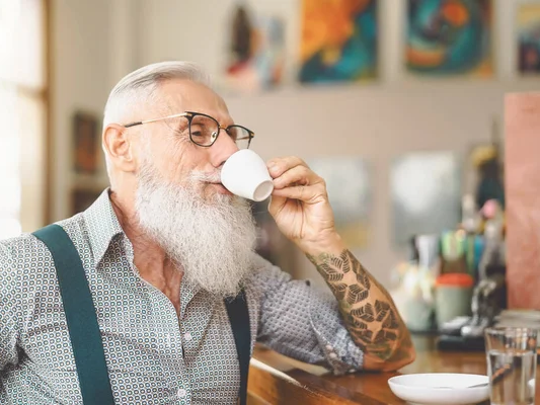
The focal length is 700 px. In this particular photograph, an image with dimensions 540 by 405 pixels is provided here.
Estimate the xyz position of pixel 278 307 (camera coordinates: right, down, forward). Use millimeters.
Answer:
(21, 276, 1836)

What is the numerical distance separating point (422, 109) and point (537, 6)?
140 cm

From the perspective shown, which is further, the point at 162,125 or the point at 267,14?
the point at 267,14

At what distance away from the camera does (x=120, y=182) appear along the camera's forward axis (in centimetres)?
180

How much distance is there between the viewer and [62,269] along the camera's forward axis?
1.50m

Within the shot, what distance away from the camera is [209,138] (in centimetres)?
174

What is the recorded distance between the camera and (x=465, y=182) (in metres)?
6.60

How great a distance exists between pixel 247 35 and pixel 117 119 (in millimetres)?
5542

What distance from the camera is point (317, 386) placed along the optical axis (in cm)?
162

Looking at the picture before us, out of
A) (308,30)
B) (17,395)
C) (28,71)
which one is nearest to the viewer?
(17,395)

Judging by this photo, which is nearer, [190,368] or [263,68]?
[190,368]

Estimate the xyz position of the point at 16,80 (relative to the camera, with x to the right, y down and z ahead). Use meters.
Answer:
(-2.09, -1.01, 5.76)

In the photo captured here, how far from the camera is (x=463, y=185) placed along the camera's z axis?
6.61 meters

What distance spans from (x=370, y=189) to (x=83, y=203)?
274 cm

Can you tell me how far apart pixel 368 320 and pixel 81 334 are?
2.32ft

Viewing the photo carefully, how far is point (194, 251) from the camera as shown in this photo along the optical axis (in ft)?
5.60

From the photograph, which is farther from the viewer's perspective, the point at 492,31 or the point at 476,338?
the point at 492,31

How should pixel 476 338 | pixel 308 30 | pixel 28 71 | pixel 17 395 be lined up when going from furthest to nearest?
1. pixel 308 30
2. pixel 28 71
3. pixel 476 338
4. pixel 17 395

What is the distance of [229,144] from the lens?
1.72m

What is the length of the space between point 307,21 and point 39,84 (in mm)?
2677

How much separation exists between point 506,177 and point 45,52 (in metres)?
4.88

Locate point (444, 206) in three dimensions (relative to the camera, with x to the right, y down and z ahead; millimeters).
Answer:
(1665, 34, 6677)

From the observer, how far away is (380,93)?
6.84 meters
